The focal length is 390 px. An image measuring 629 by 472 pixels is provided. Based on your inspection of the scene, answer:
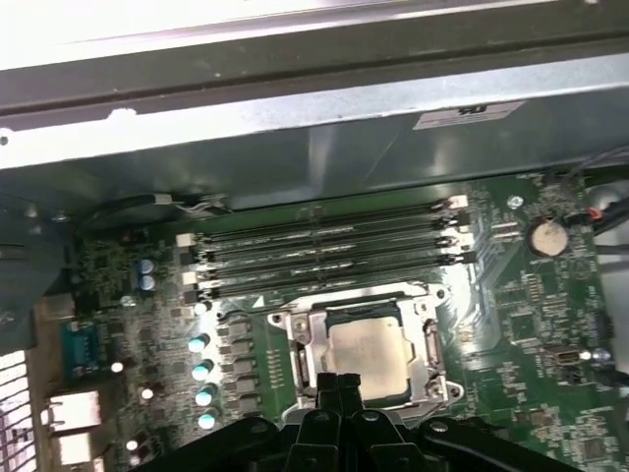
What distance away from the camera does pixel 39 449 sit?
0.596 feet

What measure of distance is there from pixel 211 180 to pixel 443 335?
0.153 meters

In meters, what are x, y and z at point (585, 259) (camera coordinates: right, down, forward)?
(0.160, 0.011, 0.226)

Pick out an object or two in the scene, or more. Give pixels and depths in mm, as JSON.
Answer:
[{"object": "cpu cover", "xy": [432, 349], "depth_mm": 216}, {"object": "seated cpu", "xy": [369, 354], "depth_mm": 212}, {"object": "motherboard", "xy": [531, 324], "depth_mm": 223}]

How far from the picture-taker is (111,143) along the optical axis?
74mm

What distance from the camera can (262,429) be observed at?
4.22 inches

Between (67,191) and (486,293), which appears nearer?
(67,191)

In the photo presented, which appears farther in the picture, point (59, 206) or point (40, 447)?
point (40, 447)

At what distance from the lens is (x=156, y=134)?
75mm

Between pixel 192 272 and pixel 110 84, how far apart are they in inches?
5.51

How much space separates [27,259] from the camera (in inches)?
6.01

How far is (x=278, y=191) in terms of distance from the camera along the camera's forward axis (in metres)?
0.196

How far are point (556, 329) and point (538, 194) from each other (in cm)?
7.9

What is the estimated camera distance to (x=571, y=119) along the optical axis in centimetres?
13.7

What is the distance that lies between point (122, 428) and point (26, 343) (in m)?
0.071

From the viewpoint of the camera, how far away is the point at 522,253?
22.5cm

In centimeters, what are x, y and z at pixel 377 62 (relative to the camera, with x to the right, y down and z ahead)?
(1.3, -3.5, 7.5)

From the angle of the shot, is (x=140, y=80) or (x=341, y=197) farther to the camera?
(x=341, y=197)
